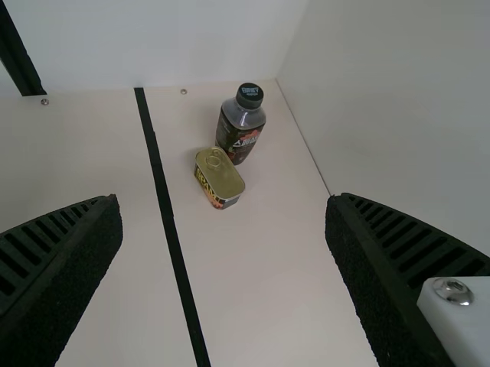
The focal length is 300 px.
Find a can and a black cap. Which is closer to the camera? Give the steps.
Can: at (220, 180), depth ≈ 49.9 cm
Black cap: at (250, 93), depth ≈ 44.4 cm
Compare the depths: 44.4 < 49.9
Closer to the camera: black cap
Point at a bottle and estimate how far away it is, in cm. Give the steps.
Pixel: (242, 116)
Endpoints: (220, 112), (260, 132)
Size in the image = √((260 − 220)² + (132 − 112)²) = 45 px
Actual size ≈ 7.1 cm
Distance = focal length × actual size ÷ size in the image = 300 × 7.1 ÷ 45 = 47.3 cm
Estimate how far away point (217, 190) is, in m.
0.488
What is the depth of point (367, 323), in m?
0.079
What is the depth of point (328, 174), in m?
0.598
